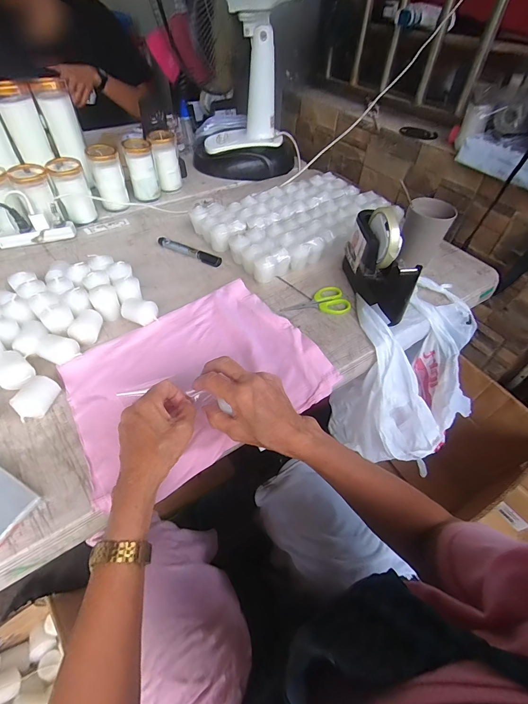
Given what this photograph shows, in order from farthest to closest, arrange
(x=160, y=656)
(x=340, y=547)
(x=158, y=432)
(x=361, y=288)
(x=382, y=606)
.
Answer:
(x=361, y=288) > (x=340, y=547) > (x=160, y=656) > (x=158, y=432) > (x=382, y=606)

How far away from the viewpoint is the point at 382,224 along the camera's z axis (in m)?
0.513

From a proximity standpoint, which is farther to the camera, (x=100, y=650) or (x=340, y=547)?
(x=340, y=547)

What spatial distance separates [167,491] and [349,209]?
0.646 metres

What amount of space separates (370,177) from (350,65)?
0.356 metres

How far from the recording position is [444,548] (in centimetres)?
29.3

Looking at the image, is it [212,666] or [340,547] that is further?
[340,547]

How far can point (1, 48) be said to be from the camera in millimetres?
1109

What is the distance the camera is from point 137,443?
313mm

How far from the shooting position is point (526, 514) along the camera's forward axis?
0.847 m

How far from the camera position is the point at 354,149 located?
94.8cm

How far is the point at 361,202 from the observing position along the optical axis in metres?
0.743

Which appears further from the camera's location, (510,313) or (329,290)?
(510,313)

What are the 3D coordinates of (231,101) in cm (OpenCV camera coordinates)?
(-10.5, -81.1, 107.5)

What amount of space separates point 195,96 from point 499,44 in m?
0.861

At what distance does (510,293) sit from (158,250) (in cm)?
74.1

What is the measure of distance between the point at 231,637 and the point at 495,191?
871 mm

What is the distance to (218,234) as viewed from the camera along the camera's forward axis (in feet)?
2.091

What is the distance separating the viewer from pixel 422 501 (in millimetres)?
366

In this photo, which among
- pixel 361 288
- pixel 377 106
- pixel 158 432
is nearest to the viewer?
pixel 158 432

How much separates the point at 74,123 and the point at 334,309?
72.4 cm

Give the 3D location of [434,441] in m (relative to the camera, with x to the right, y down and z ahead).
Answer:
(0.287, 0.150, 0.559)

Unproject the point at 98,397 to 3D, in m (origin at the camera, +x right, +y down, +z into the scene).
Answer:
(-0.214, 0.058, 0.428)
